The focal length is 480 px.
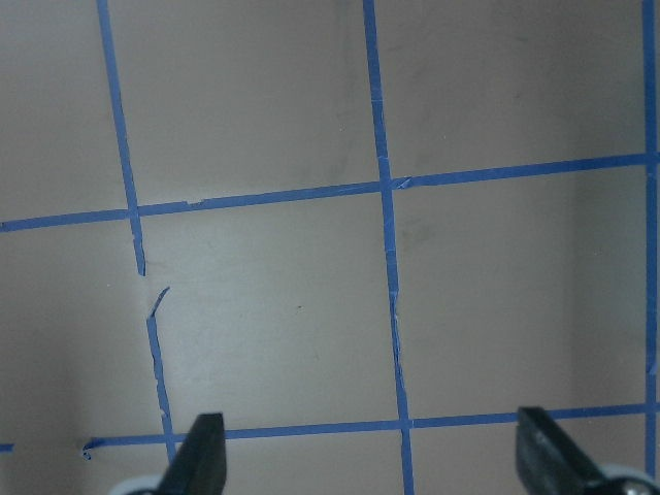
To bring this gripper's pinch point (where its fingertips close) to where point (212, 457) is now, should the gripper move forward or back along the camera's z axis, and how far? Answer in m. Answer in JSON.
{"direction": "back", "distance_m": 0.029}

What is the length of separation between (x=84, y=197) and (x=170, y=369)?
19.2 centimetres

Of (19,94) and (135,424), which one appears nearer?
(19,94)

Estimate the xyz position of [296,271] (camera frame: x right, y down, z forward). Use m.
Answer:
(-0.035, 0.024, 0.468)

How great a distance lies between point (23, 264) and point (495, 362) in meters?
0.483

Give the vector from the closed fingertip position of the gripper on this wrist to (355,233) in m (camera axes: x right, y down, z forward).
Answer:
(0.010, -0.071, 0.298)

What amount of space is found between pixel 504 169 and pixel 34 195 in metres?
0.454

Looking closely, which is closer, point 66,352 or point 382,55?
point 382,55

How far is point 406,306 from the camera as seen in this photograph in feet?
1.529

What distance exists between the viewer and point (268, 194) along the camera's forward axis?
457 millimetres

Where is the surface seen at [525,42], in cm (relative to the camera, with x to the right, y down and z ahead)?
(17.0, -18.0, 42.0)

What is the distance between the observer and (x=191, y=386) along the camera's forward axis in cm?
49.5

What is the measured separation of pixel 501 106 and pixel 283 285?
0.858 feet

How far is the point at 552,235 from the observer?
0.446 metres

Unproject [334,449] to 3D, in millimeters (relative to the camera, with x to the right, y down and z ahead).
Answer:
(3, 208, 496)

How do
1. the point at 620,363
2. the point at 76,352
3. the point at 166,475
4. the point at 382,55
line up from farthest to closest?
the point at 76,352
the point at 620,363
the point at 382,55
the point at 166,475

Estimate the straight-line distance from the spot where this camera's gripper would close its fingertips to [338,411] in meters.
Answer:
0.346

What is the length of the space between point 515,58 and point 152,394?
1.573 ft

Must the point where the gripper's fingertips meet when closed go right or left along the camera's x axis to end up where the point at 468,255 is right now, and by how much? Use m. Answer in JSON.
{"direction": "right", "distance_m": 0.117}

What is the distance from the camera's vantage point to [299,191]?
1.492 feet

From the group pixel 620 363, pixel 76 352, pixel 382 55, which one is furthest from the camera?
pixel 76 352

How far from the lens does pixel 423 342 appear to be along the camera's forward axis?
0.471m

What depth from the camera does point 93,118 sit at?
0.456 meters

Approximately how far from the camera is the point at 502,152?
43.7 cm

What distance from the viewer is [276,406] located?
0.492 metres

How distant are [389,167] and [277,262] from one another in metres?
0.140
